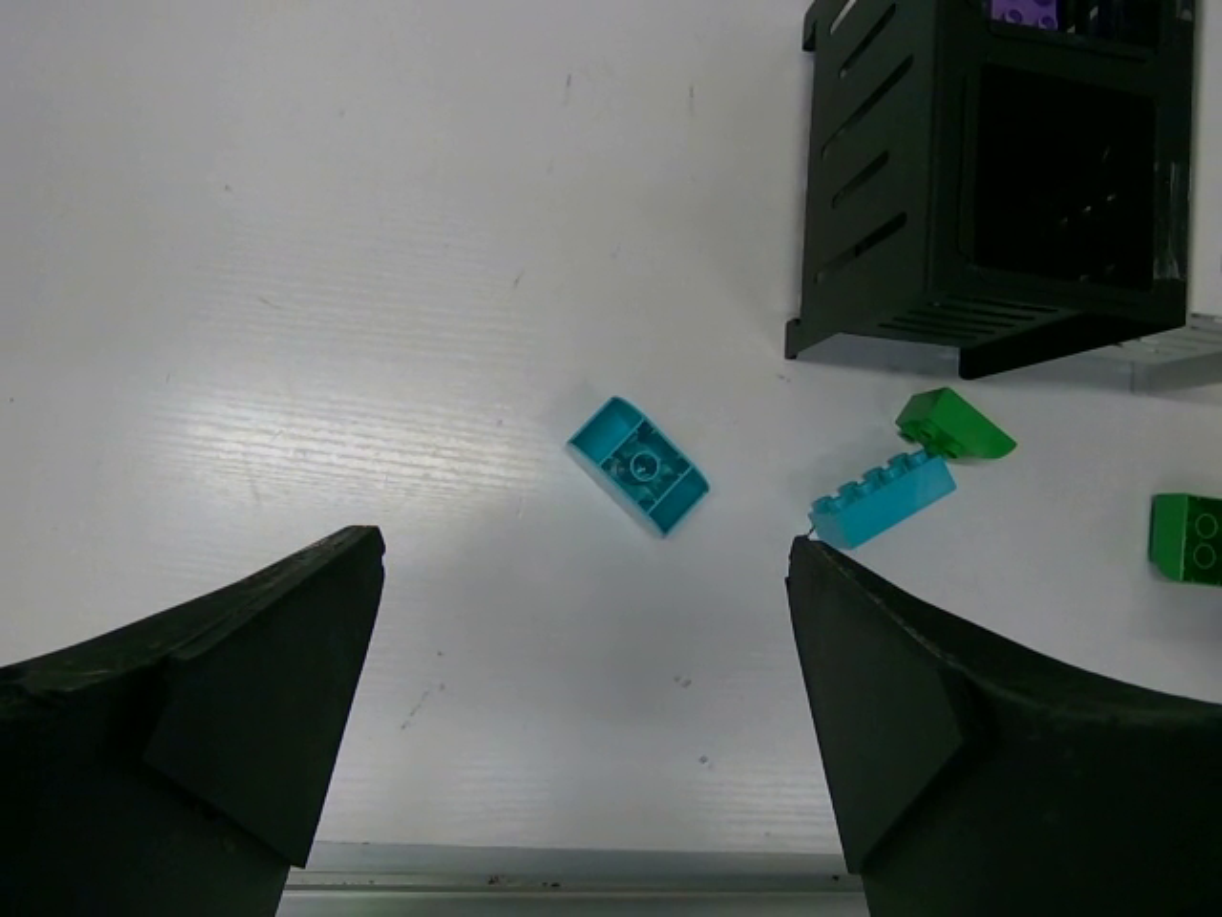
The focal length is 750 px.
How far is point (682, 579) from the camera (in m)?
0.372
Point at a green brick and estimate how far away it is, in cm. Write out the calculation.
Pixel: (1186, 524)
Edge pixels: (1185, 495), (1185, 581)
Size in the image = 581 - 495 = 86 px
Actual size ≈ 4.6 cm
Depth = focal length * actual size / size in the image = 750 * 4.6 / 86 = 40.1 cm
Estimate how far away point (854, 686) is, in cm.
10.9
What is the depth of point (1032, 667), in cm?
8.2
